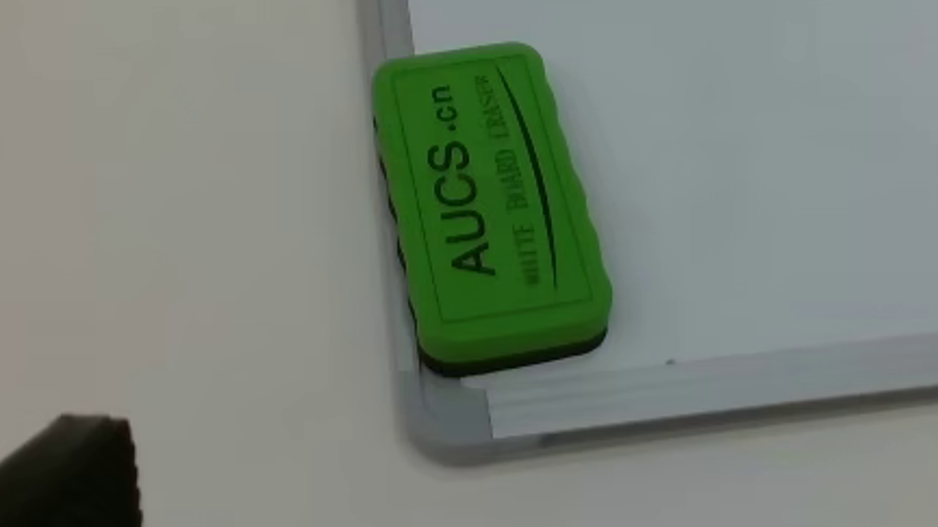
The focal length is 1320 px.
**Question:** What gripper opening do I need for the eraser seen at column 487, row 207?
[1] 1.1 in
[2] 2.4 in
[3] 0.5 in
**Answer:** 2

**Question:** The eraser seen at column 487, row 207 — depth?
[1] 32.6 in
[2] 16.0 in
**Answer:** 2

